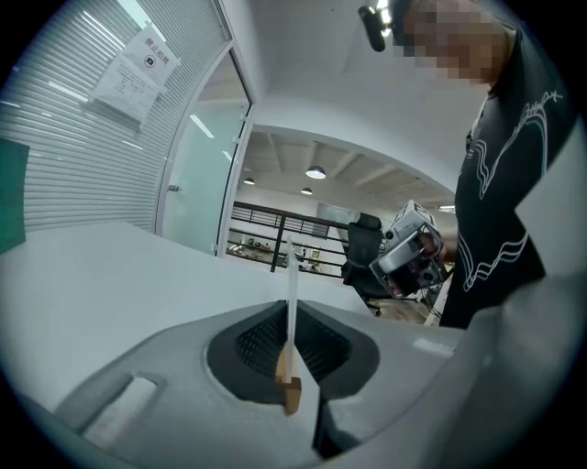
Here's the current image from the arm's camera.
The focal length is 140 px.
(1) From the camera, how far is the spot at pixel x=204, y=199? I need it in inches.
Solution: 61.1
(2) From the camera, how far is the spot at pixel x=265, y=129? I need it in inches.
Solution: 68.4
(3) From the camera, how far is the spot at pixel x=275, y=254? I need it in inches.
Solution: 76.0
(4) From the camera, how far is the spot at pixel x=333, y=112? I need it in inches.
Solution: 63.7
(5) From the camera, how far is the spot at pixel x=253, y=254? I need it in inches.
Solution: 85.2
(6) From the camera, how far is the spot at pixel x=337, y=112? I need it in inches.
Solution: 63.7
